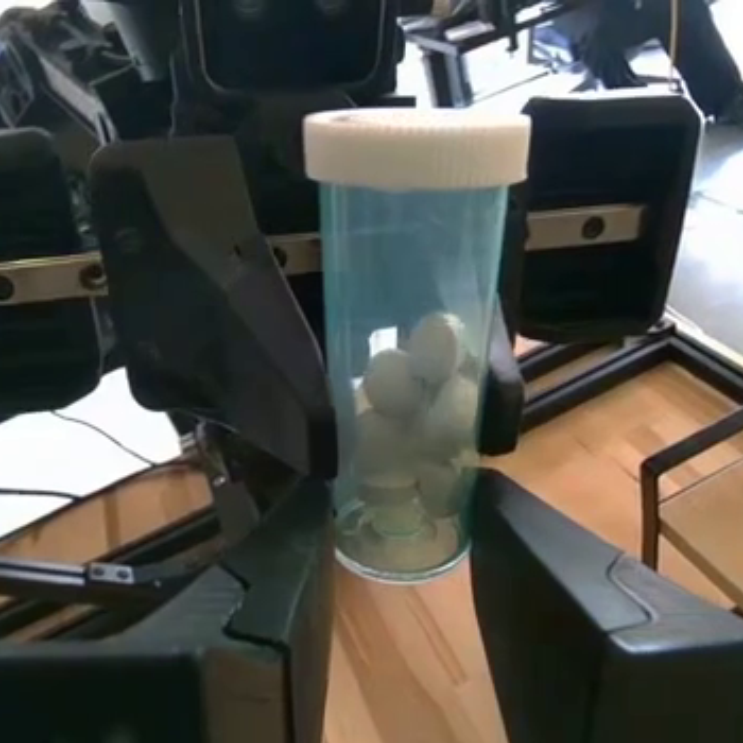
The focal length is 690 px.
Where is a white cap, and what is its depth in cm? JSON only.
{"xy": [398, 149], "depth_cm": 7.8}
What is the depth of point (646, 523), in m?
0.336
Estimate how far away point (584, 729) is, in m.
0.064
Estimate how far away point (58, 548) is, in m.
0.647
